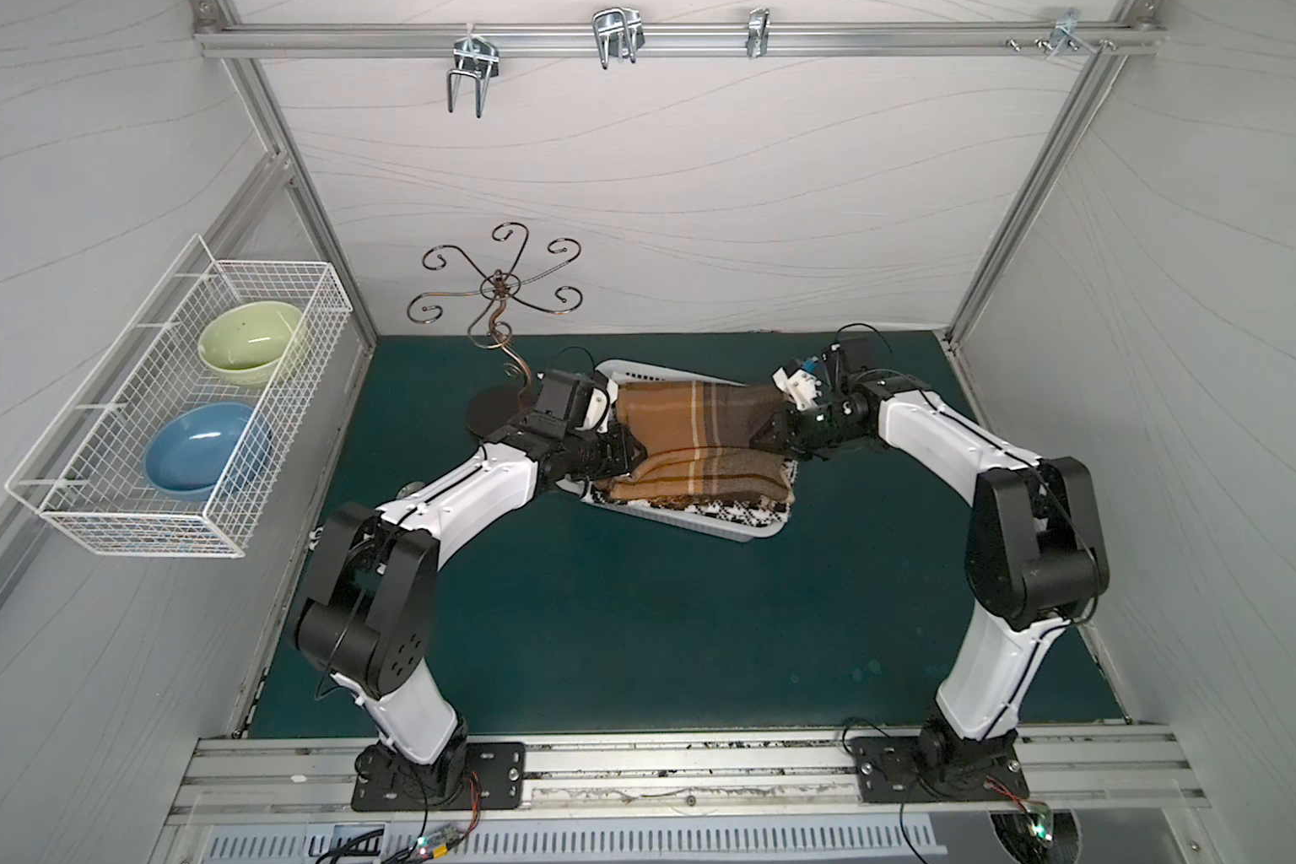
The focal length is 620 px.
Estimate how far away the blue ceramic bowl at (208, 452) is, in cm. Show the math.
Physical span ≈ 13.5 cm
Edges: (145, 452), (271, 452)
Apparent span = 271 − 145 = 126 px
Depth = focal length × physical span / apparent span = 620 × 13.5 / 126 = 66.4 cm
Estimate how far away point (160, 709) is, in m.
0.715
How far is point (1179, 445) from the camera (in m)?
0.765
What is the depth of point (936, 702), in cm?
67.6
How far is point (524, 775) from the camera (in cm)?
75.8
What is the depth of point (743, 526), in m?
0.861
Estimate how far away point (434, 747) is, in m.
0.626
